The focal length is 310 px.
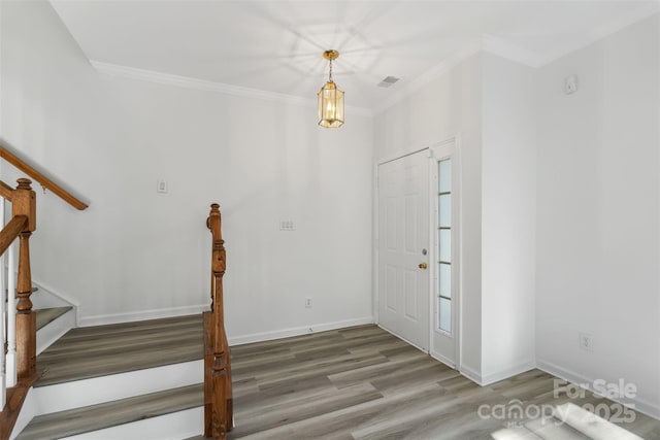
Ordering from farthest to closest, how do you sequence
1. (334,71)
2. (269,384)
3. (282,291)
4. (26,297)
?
(282,291), (334,71), (269,384), (26,297)

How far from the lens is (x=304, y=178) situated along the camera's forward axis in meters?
3.59

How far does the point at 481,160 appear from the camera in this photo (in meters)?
2.50

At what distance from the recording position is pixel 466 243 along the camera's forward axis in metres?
2.65

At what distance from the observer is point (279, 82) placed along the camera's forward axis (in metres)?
3.17

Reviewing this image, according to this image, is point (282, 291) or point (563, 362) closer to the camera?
point (563, 362)

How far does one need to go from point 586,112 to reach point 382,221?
2.13m

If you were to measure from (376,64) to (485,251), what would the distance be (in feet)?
6.29

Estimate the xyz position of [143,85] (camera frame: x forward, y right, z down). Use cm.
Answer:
(294, -178, -129)

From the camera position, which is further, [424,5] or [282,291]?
[282,291]

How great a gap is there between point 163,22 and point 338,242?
2662 mm

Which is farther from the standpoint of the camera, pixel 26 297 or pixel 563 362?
pixel 563 362

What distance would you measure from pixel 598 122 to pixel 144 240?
3.97 meters

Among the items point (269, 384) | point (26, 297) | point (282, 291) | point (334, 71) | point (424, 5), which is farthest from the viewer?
point (282, 291)

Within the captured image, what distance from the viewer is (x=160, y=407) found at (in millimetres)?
1785

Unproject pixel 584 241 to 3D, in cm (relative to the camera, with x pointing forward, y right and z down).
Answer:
(243, 200, 17)

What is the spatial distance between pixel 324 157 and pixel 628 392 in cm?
330

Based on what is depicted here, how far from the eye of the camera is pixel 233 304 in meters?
3.25

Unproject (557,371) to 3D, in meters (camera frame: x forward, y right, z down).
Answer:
(2.60, 1.92, 1.28)

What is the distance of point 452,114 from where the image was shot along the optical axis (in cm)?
278

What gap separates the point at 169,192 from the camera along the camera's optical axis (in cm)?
302

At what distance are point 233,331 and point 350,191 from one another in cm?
209

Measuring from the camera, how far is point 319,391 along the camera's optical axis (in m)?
2.41
